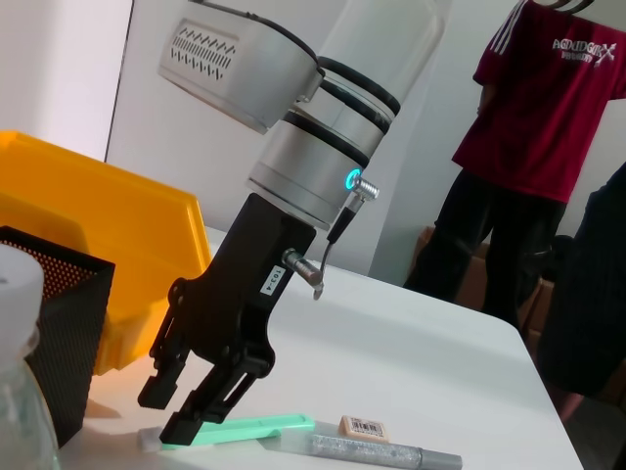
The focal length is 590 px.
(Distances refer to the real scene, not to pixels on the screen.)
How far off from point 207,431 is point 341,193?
0.177 m

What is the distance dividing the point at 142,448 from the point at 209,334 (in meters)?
0.098

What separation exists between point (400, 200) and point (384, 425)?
2.284 metres

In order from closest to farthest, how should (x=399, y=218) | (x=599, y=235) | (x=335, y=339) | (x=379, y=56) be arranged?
(x=379, y=56) → (x=335, y=339) → (x=599, y=235) → (x=399, y=218)

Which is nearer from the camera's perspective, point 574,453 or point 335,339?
point 574,453

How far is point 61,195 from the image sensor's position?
0.497 metres

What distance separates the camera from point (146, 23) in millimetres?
788

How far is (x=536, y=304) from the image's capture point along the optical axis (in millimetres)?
2450

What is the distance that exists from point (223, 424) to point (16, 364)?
258mm

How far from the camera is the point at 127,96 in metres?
0.815

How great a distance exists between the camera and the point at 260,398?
1.466ft

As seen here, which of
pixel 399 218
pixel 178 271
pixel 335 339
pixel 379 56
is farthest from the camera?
pixel 399 218

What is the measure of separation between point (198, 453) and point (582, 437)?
2.282 meters

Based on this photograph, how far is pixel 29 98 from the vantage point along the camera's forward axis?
639 mm

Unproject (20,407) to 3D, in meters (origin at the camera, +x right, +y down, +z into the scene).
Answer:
(-0.072, 0.043, 0.151)

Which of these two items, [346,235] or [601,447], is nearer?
[346,235]

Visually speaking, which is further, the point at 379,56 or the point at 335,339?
the point at 335,339

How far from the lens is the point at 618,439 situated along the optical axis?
2.325m

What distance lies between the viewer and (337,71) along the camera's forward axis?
0.296m

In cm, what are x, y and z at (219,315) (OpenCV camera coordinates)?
(-4.6, 4.1, 31.4)

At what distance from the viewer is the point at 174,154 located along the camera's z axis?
2.713 ft

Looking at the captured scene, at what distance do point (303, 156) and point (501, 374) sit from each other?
41.2cm

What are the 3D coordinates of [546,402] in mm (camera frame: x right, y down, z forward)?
(231, 158, 579)
